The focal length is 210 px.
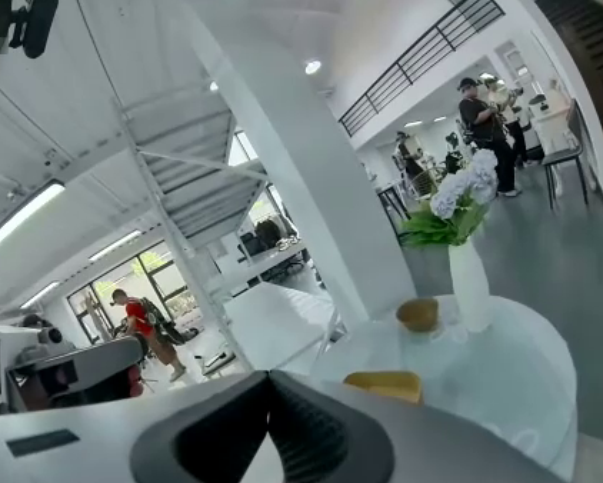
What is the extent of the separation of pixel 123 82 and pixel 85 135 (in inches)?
26.15

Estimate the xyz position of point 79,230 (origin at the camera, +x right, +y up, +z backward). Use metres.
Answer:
(-3.589, 0.269, -2.437)

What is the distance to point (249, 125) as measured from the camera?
0.752 metres

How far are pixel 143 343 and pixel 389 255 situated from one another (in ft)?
2.488

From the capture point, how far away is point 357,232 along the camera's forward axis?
70.9 cm

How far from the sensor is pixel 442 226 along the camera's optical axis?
37.4 cm

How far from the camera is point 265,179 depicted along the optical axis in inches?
34.81

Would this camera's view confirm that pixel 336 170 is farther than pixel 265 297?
No

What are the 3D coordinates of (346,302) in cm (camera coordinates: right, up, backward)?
(17.1, -22.4, -78.9)

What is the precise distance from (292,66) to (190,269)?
33.10 inches

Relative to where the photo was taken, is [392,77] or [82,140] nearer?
[82,140]

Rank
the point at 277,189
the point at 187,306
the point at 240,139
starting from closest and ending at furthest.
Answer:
the point at 277,189
the point at 240,139
the point at 187,306

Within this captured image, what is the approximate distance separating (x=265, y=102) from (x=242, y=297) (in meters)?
2.087

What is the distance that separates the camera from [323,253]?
30.20 inches

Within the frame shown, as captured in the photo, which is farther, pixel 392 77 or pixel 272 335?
pixel 392 77

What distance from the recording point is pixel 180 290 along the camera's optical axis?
14.187ft

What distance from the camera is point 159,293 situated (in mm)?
4105

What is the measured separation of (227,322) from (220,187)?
1211mm

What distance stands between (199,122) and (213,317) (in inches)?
40.56

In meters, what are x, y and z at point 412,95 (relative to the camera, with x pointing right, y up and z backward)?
(2.633, 3.384, -4.393)

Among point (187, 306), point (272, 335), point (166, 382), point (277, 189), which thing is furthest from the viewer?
point (187, 306)

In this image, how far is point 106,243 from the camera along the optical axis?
3120mm

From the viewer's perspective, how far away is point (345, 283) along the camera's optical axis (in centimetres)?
73.6
